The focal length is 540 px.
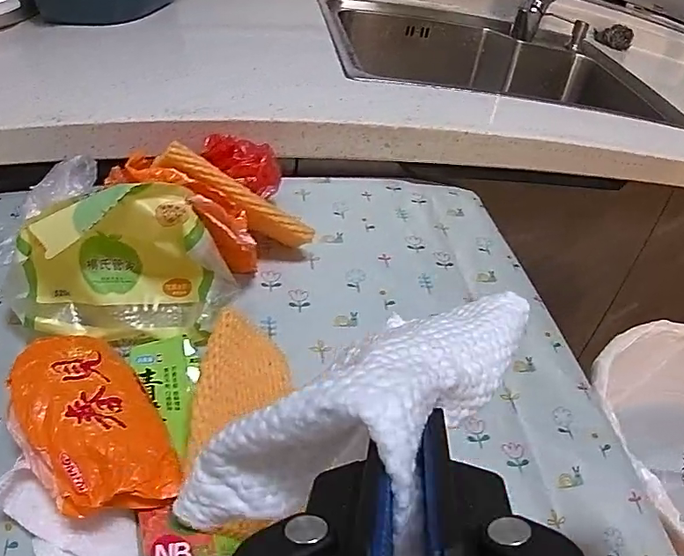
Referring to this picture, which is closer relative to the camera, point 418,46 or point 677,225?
point 677,225

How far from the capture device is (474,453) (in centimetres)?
32.2

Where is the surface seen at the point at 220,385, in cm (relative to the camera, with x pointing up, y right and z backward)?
(-6.0, -7.0, -29.8)

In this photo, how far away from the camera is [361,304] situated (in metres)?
0.414

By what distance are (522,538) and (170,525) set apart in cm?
23.1

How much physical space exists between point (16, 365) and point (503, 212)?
531mm

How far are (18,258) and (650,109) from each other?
0.888 metres

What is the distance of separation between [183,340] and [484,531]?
0.287m

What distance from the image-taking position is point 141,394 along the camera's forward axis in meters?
0.295

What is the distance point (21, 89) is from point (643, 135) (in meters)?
0.764

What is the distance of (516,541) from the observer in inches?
2.73

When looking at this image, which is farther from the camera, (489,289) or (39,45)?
(39,45)

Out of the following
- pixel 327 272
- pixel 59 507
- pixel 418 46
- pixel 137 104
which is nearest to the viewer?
pixel 59 507

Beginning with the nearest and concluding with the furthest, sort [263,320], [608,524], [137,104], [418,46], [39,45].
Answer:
[608,524] → [263,320] → [137,104] → [39,45] → [418,46]

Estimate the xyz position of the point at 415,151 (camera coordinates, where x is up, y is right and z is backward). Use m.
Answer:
(0.128, 0.073, -0.532)

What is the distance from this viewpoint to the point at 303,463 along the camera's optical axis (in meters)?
0.133

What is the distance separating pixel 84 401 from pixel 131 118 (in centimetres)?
29.5

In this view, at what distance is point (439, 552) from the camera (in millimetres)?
72

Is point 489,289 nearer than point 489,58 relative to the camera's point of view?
Yes

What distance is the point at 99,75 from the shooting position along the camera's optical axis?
53.9cm

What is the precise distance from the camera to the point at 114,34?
64.6 centimetres

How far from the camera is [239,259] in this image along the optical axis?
0.396 metres

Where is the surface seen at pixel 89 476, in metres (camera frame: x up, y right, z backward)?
(-0.098, -0.130, -0.241)
